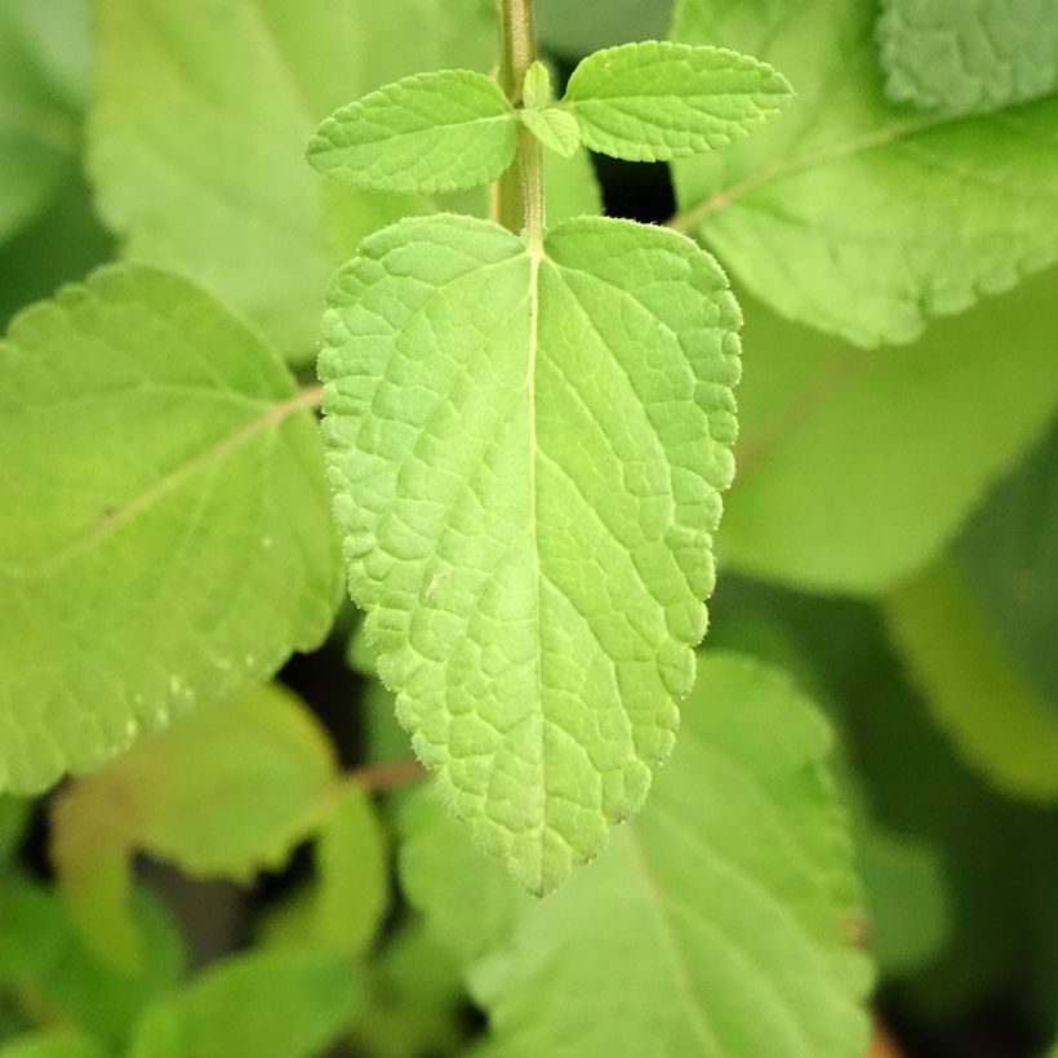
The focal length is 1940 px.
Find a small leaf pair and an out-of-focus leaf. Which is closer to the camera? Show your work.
Small leaf pair: at (591, 115), depth: about 14.6 cm
Out-of-focus leaf: at (191, 808), depth: about 21.5 cm
Comparison: 14.6 < 21.5
Closer: small leaf pair
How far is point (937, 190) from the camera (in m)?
0.16
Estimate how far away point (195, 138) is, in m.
0.19
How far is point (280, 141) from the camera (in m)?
0.19
